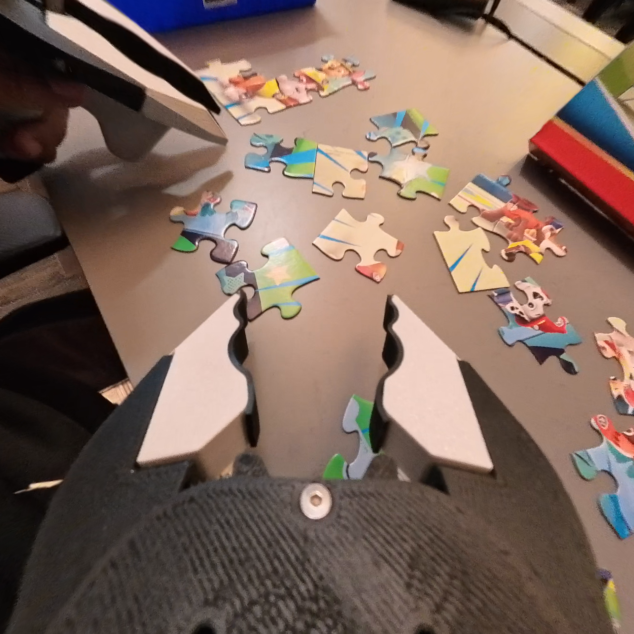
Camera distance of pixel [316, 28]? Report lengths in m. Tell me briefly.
Pixel [316, 28] appears at a camera distance of 0.328 metres.
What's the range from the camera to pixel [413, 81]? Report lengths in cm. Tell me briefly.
The camera is separated from pixel [413, 81] by 30.4 centimetres.
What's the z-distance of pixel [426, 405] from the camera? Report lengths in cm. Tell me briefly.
Seen from the camera, pixel [426, 405] lies at a depth of 7.3 centimetres.
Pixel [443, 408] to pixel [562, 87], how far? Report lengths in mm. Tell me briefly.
The vector from pixel [443, 408] to pixel [562, 87] has a length of 491 millimetres.
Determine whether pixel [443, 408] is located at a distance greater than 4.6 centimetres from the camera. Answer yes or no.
yes
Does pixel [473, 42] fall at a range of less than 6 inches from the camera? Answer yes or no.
no
